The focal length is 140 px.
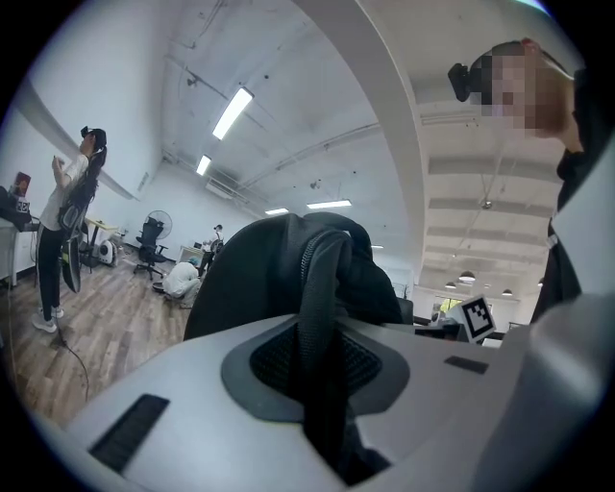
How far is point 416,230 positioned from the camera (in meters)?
1.822

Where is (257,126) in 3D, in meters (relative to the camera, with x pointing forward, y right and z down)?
(2.309, -1.051, -2.340)

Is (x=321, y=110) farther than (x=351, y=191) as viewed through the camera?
No

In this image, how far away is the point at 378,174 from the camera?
115.88 inches

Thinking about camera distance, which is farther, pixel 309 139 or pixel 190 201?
pixel 190 201

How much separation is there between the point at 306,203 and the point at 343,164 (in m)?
2.555

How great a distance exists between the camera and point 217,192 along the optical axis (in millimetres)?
4647

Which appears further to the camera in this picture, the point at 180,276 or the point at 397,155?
the point at 180,276

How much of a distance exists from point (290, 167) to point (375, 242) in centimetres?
482.4

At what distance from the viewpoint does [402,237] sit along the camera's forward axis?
5527 mm

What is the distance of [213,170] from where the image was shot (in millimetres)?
4021

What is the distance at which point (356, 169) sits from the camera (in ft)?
9.951

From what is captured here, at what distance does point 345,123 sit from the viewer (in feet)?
6.251

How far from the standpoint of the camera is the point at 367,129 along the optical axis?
1.826m

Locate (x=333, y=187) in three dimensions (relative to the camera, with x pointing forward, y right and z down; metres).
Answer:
(3.998, 0.677, -1.640)

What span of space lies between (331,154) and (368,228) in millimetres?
3849

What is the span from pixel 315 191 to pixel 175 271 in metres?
4.119
